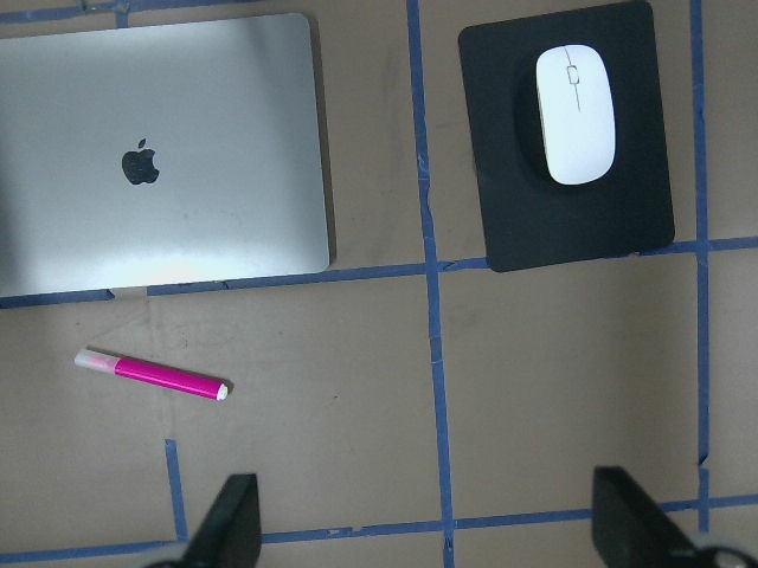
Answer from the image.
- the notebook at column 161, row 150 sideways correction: left by 19.8cm
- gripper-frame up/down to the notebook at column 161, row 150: up by 13.6cm
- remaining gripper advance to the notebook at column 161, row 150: 32.1cm
